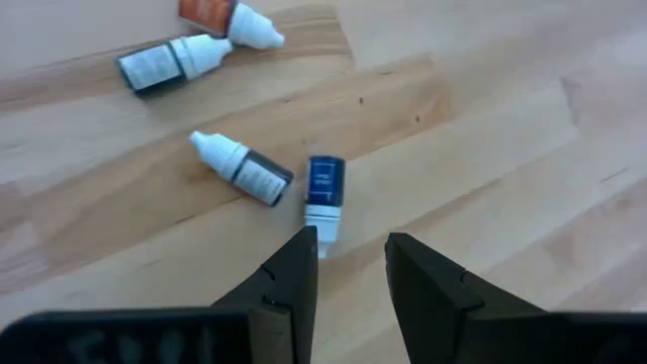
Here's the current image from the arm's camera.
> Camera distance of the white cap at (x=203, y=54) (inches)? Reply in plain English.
It's roughly 5.7 inches from the lens.
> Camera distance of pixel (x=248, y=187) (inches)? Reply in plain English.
It's roughly 5.8 inches from the lens.
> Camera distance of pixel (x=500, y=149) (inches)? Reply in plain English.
It's roughly 8.1 inches from the lens.
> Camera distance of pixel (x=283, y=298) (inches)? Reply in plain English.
It's roughly 2.4 inches from the lens.
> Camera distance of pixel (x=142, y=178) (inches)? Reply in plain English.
It's roughly 5.9 inches from the lens.
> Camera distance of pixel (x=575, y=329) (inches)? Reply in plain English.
It's roughly 1.4 inches from the lens.
